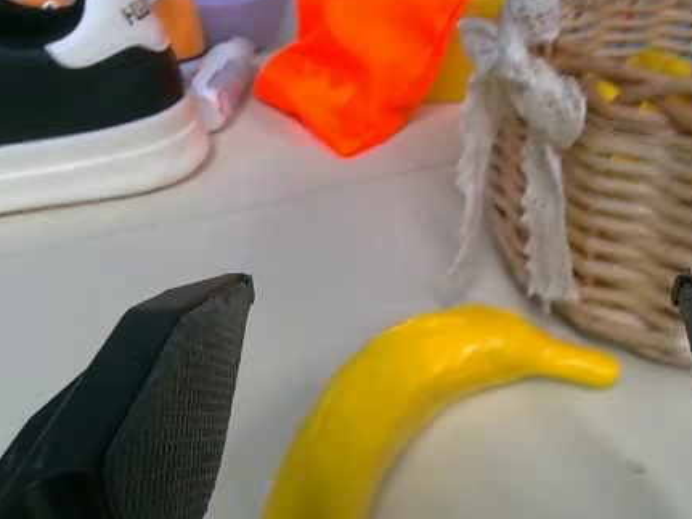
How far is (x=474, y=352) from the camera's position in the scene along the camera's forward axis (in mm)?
202

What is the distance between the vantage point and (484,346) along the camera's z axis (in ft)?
0.670

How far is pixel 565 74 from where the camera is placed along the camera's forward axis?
7.68 inches

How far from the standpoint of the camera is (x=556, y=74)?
0.620ft

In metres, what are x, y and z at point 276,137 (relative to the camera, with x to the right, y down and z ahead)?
(-0.047, -0.085, 0.443)

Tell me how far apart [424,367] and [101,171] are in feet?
0.882

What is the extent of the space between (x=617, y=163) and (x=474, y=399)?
9.1cm

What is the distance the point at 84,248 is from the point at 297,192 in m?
0.117

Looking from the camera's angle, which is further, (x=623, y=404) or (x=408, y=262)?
(x=408, y=262)

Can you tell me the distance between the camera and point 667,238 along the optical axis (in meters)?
0.196

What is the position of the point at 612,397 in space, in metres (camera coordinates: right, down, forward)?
(0.090, 0.047, 0.206)

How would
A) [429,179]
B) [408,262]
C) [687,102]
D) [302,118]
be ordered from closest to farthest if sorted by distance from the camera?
1. [687,102]
2. [408,262]
3. [429,179]
4. [302,118]

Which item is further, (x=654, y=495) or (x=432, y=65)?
(x=432, y=65)

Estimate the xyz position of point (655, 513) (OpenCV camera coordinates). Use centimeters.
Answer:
(8.7, 7.2, 17.1)

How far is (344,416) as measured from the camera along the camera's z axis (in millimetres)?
178

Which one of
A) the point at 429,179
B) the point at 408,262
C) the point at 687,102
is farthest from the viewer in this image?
the point at 429,179

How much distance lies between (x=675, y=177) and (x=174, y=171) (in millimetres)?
298

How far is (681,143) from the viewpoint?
0.576ft

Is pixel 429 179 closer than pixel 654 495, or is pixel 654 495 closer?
pixel 654 495

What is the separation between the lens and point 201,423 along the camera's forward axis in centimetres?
8.3

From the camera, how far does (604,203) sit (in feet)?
0.657

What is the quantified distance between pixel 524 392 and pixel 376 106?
25.0 cm

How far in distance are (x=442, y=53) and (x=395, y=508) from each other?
1.026 feet
